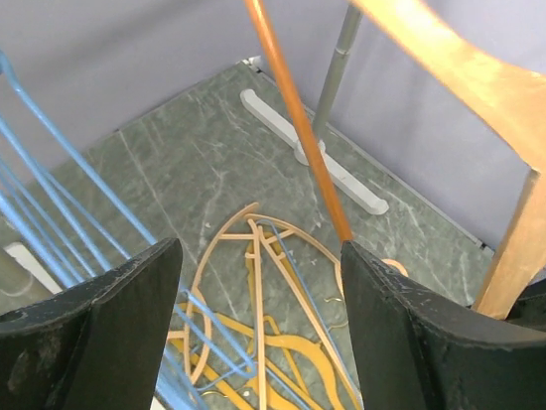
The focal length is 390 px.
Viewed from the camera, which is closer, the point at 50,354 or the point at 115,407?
the point at 50,354

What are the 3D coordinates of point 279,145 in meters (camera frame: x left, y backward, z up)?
(-0.013, -0.774, 0.119)

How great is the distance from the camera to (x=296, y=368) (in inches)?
22.30

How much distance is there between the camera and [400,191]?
77.1 cm

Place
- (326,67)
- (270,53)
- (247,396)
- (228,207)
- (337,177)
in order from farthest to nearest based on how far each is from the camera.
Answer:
(326,67) → (337,177) → (228,207) → (247,396) → (270,53)

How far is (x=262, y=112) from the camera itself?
2.581ft

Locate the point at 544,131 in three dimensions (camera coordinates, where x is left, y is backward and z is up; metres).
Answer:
(-0.135, -0.190, 0.037)

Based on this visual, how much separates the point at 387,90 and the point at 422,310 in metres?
0.71

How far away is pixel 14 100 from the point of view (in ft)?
1.75

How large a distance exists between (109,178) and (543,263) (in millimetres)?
634

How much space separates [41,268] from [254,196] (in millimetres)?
351

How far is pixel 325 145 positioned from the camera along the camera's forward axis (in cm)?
79.6

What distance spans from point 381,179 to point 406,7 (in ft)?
2.04

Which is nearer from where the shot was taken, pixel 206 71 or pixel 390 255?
pixel 390 255

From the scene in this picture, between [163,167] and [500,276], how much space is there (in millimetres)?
587

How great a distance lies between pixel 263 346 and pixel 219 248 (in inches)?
6.79

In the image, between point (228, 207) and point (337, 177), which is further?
point (337, 177)

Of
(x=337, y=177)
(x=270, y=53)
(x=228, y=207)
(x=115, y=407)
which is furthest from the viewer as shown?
(x=337, y=177)

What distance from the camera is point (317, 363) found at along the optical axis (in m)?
0.57

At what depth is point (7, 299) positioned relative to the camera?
547mm

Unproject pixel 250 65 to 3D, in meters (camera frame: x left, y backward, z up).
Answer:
(0.051, -0.880, 0.318)

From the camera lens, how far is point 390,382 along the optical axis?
0.09 m

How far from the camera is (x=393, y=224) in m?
0.73
